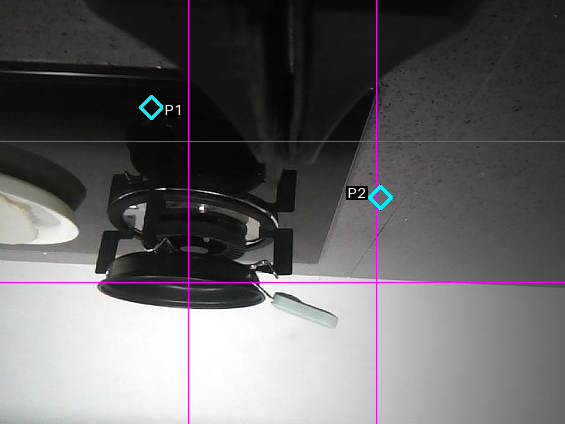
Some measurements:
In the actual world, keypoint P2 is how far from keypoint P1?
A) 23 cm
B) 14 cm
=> A
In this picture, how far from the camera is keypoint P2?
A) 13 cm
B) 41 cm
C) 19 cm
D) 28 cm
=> B
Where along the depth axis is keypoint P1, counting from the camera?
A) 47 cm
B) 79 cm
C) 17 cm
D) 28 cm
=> D
